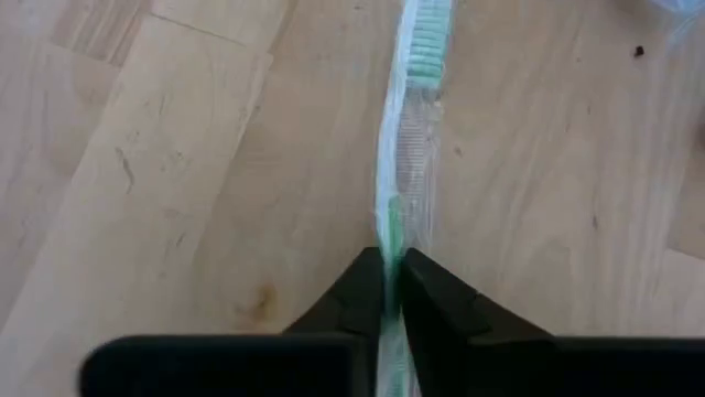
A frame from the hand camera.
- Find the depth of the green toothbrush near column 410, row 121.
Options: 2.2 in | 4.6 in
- 4.6 in
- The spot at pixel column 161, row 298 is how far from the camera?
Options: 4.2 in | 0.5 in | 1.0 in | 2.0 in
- 4.2 in
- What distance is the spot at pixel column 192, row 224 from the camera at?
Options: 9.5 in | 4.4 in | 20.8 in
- 4.4 in
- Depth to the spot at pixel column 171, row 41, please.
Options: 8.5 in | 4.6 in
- 4.6 in
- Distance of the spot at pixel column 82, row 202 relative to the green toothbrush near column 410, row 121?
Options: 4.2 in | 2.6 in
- 4.2 in
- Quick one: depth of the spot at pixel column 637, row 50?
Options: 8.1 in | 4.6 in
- 4.6 in
